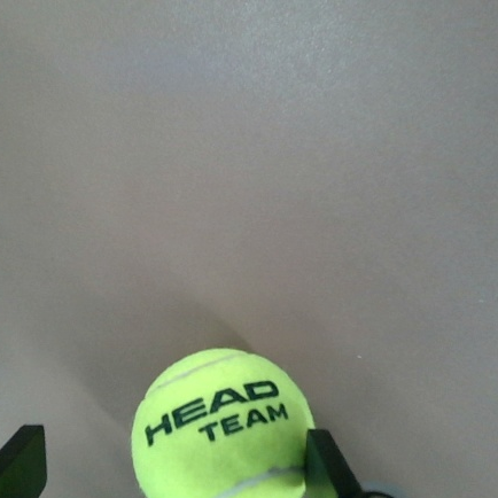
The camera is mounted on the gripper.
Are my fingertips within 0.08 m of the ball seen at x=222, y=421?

yes

